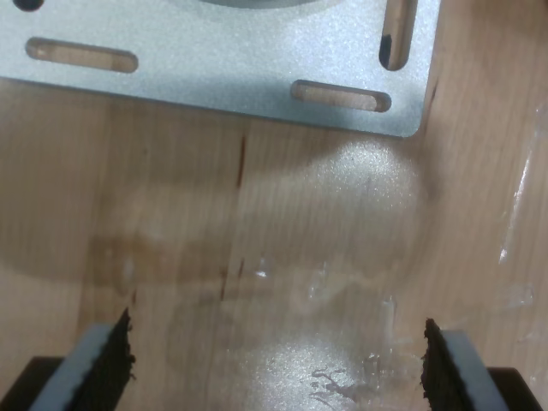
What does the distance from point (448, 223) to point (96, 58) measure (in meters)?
0.120

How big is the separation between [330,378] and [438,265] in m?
0.052

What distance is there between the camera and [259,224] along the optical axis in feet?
0.537

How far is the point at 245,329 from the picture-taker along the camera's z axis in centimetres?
16.8

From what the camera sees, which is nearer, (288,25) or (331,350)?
(288,25)

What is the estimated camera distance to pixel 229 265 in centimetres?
16.4

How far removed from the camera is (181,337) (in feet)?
0.545

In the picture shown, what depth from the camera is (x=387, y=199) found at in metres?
0.167

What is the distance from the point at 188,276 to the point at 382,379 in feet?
0.241

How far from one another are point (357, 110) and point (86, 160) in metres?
0.082

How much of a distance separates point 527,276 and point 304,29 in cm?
11.0

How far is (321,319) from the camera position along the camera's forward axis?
0.170 metres

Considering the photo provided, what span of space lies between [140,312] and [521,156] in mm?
132

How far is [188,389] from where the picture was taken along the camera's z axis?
0.169 metres

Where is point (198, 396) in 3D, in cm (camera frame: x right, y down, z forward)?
(-2.6, 6.2, 16.9)

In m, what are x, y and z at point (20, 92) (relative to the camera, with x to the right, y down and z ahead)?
(-0.075, -0.032, 0.151)

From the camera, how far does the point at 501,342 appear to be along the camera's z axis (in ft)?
0.587

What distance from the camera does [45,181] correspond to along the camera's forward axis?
0.155 metres

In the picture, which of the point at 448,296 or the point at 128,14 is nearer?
the point at 128,14

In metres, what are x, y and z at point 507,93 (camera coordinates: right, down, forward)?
(0.072, -0.035, 0.167)

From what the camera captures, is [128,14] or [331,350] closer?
[128,14]
